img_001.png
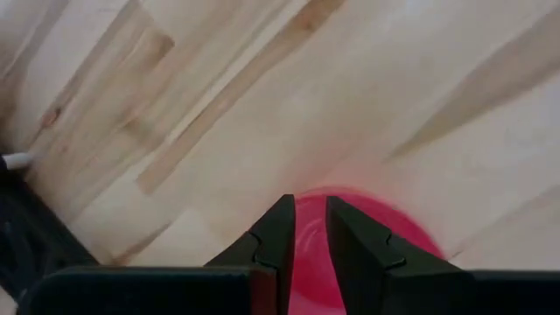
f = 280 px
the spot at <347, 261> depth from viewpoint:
7.8 cm
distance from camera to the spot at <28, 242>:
24.1 cm
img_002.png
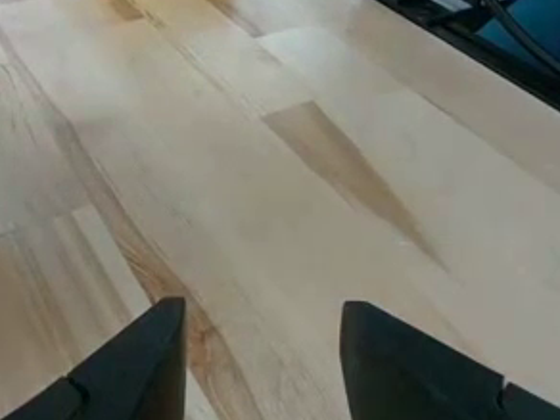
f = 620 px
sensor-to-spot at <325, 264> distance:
24.7 cm
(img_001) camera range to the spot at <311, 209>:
21.0 cm
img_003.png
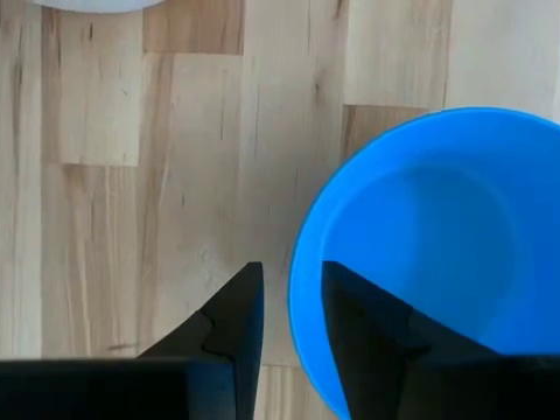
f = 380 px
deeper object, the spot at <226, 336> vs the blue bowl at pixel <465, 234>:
The blue bowl at pixel <465, 234>
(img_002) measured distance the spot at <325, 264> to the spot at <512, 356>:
7.4 cm
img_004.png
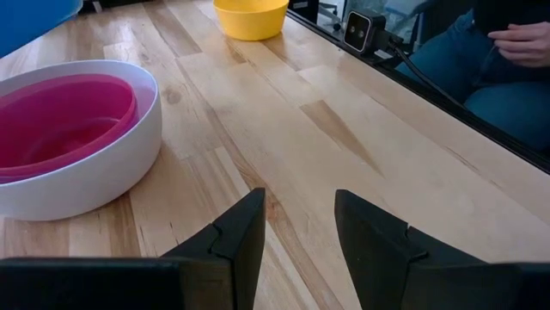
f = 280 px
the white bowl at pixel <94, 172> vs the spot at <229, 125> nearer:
The white bowl at pixel <94, 172>
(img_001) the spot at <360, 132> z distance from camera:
19.3 cm
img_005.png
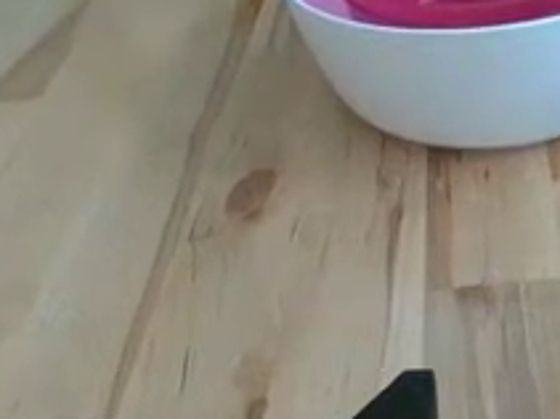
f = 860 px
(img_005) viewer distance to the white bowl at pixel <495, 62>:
27.7 cm
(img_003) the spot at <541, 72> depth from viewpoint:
17.4 cm
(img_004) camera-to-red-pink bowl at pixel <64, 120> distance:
26.4 cm
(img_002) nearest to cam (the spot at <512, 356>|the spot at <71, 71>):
The spot at <512, 356>
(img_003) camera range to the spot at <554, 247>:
15.9 cm
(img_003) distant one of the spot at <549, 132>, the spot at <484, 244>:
The spot at <484, 244>
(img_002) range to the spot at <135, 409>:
6.5 cm
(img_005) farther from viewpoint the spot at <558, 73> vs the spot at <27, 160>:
The spot at <27, 160>
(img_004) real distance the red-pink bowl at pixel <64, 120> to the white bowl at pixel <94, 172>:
11.9 cm
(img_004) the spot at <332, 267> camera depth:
18.5 cm
